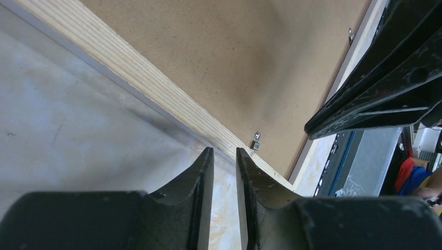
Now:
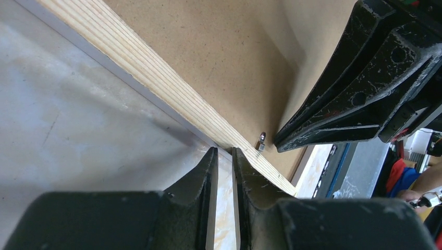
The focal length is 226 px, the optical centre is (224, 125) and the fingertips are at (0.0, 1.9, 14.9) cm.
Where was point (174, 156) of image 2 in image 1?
[171, 155]
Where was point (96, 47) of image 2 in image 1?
[95, 58]
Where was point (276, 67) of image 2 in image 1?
[268, 68]
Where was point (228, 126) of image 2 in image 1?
[221, 127]
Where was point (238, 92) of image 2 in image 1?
[231, 94]
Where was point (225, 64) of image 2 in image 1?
[216, 69]
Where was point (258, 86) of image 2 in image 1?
[251, 87]
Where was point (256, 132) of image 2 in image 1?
[250, 132]
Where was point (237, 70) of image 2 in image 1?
[229, 74]
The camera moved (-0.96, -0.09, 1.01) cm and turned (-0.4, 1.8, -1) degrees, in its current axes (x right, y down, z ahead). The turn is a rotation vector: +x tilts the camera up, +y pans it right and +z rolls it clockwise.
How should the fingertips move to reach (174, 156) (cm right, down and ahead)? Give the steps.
Match in image 1: (171, 155)
Lens distortion: small
Corrected for the turn = (171, 155) rotated by (0.4, -1.8, 1) degrees = (163, 153)
Disparity in x = 163 − 174 = -11 px
Pixels from centre = 163 − 224 = -61 px
Depth = (focal length × move right − pixels from centre × move ahead) ÷ disparity = (226 × (-0.96) − (-61) × 1.01) ÷ (-11) = (-216.96 − (-61.61)) ÷ (-11) = -155.35 ÷ (-11) = 14.1 cm
Right of the camera = (x − centre x) × depth ÷ focal length = (174 − 224) × 14.1 ÷ 226 = -3.1 cm
Down from the camera = (y − centre y) × depth ÷ focal length = (156 − 125) × 14.1 ÷ 226 = 1.9 cm
From the fingertips = (right, down, depth) − fingertips = (-3.1, 1.9, 14.1) − (0.0, 1.9, 14.9) = (-3.1, 0.0, -0.8) cm
Between the fingers? maybe
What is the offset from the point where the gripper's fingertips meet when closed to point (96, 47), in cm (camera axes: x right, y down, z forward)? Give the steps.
Match in image 1: (95, 58)
Lens distortion: small
Corrected for the turn = (95, 58) rotated by (0.4, -1.8, 1) degrees = (86, 53)
Disparity in x = 86 − 96 = -10 px
Pixels from centre = 86 − 224 = -138 px
Depth = (focal length × move right − pixels from centre × move ahead) ÷ disparity = (226 × (-0.96) − (-138) × 1.01) ÷ (-10) = (-216.96 − (-139.38)) ÷ (-10) = -77.58 ÷ (-10) = 7.8 cm
Right of the camera = (x − centre x) × depth ÷ focal length = (96 − 224) × 7.8 ÷ 226 = -4.4 cm
Down from the camera = (y − centre y) × depth ÷ focal length = (47 − 125) × 7.8 ÷ 226 = -2.7 cm
From the fingertips = (right, down, depth) − fingertips = (-4.4, -2.7, 7.8) − (0.0, 1.9, 14.9) = (-4.4, -4.6, -7.1) cm
Between the fingers? no
